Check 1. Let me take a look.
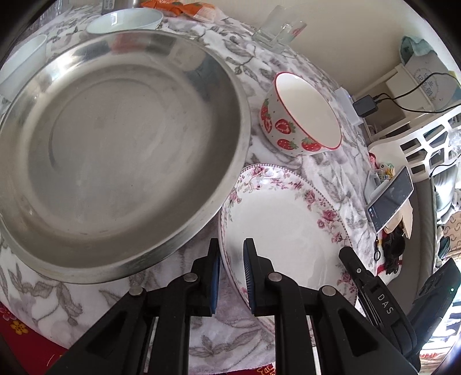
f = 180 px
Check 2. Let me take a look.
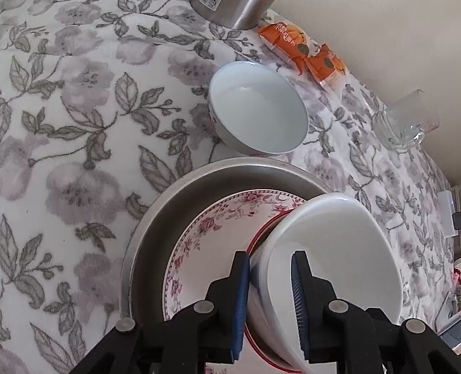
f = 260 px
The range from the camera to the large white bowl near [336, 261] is 15.2 centimeters.
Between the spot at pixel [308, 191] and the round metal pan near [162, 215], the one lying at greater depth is the spot at pixel [308, 191].
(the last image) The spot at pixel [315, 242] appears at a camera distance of 15.5 centimeters.
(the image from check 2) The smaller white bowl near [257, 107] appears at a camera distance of 27.4 centimeters.
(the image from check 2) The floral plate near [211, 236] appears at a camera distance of 19.9 centimeters.
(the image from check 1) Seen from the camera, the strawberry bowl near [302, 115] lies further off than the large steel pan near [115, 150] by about 11.9 centimeters.
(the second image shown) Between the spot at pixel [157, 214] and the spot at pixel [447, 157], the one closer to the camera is the spot at pixel [157, 214].
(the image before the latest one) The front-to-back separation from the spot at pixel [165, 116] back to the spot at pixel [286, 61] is 17.0 centimeters.
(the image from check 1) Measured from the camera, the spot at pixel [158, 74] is 13.5 centimeters away.
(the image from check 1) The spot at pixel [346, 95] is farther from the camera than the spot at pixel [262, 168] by 18.1 centimeters.
